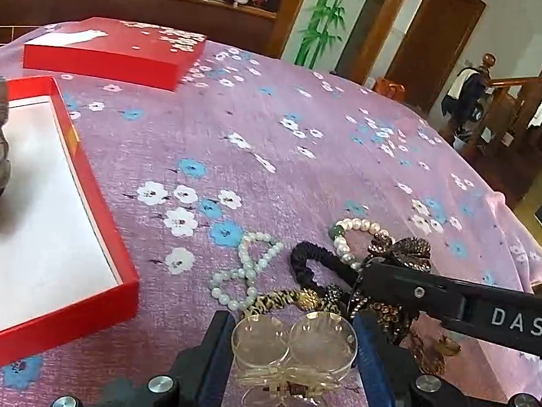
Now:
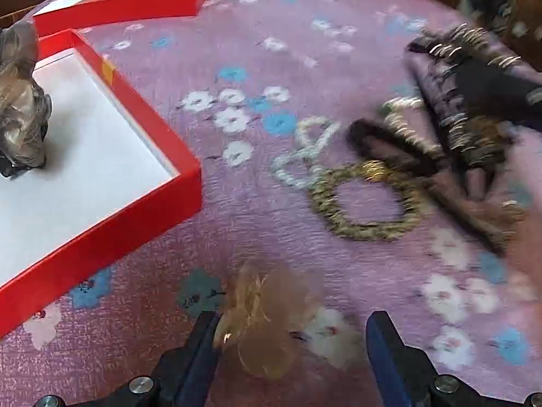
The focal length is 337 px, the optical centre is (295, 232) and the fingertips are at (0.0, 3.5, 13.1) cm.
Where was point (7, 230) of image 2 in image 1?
out of view
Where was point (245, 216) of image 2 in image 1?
[175, 331]
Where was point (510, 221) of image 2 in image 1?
[440, 356]
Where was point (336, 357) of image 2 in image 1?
out of view
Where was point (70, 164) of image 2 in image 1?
[21, 231]
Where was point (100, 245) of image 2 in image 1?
[35, 336]
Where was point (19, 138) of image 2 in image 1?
out of view
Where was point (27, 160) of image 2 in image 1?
out of view
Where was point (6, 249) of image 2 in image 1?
out of view
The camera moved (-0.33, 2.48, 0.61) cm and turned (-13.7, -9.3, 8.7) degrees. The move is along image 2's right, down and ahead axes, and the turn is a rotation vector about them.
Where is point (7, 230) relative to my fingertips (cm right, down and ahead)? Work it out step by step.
In image 1: out of view, so can't triangulate
Depth: about 12.9 cm
Right of the camera: about -15.2 cm
Down from the camera: about -0.1 cm
From the fingertips = (right, down, depth) - fingertips = (-15.2, -0.1, 12.9) - (0.0, 3.5, 13.1) = (-15.2, -3.6, -0.2) cm
Between the fingers? no
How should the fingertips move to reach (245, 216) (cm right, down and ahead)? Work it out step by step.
In image 1: (175, 331)
Lens distortion: too large to triangulate
Depth: about 16.6 cm
Right of the camera = (x - centre x) * depth / focal length = (245 - 295) * 16.6 / 337 = -2.5 cm
Down from the camera = (y - centre y) * depth / focal length = (216 - 232) * 16.6 / 337 = -0.8 cm
From the fingertips = (right, down, depth) - fingertips = (-2.5, -0.8, 16.6) - (0.0, 3.5, 13.1) = (-2.5, -4.3, 3.5) cm
Between the fingers? no
